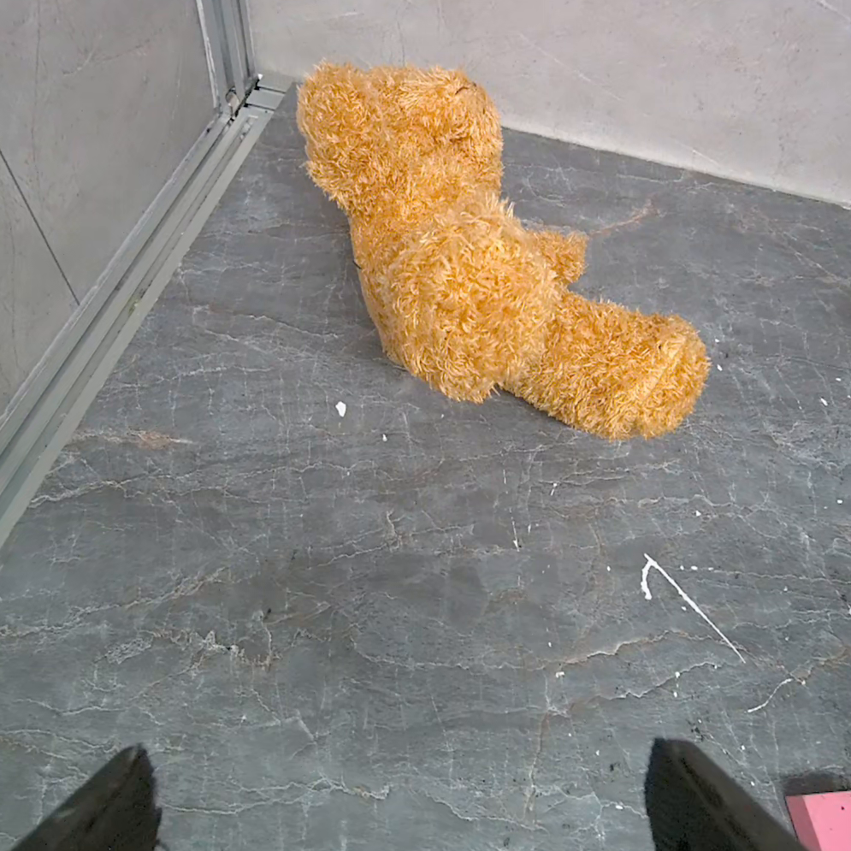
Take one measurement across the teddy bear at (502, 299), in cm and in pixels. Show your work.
Real size: about 24.0 cm
Edge pixels: (307, 79), (625, 437)
Size in the image = sqrt((625 - 307)^2 + (437 - 79)^2) = 479 px
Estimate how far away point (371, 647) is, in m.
0.29
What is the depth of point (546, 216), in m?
0.46
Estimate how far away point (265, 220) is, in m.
0.43
